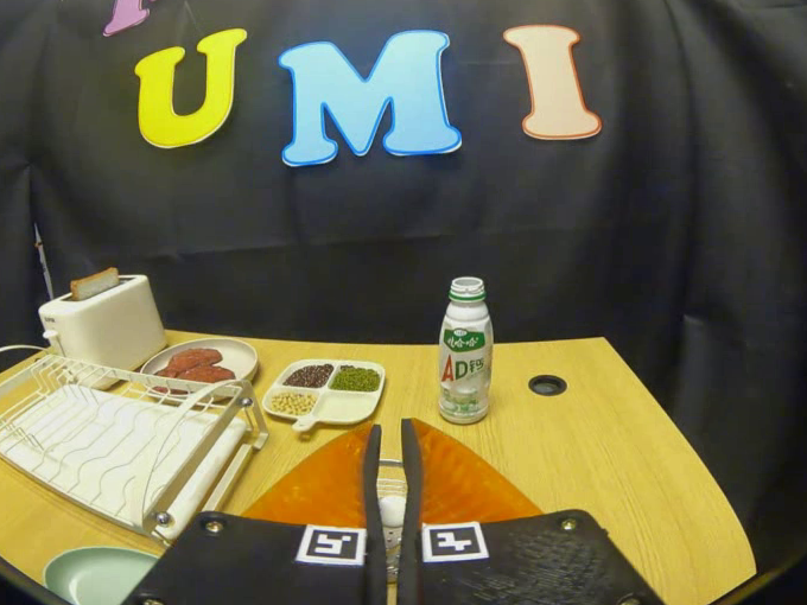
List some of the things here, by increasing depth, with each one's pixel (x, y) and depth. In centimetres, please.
- white green bottle: [465, 338], 40.1 cm
- divided white tray: [345, 408], 46.4 cm
- bread slice: [83, 288], 49.6 cm
- white toaster: [121, 326], 52.5 cm
- white round plate: [239, 356], 60.7 cm
- blue letter M: [405, 76], 66.0 cm
- yellow letter U: [163, 127], 70.8 cm

